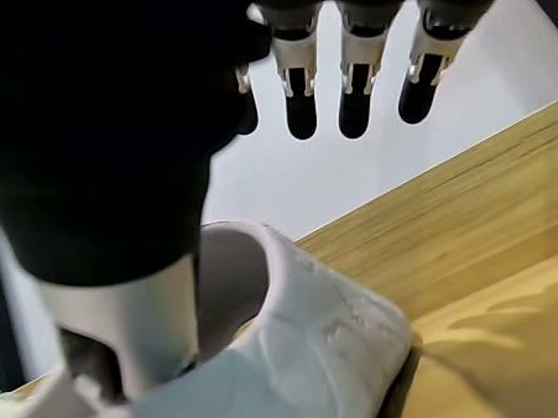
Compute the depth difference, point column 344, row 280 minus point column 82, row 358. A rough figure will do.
~8 cm.
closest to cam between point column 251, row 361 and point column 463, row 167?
Point column 251, row 361.
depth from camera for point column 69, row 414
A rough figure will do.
~8 cm.
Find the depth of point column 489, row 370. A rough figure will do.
~10 cm.
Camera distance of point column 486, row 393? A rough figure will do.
~9 cm.
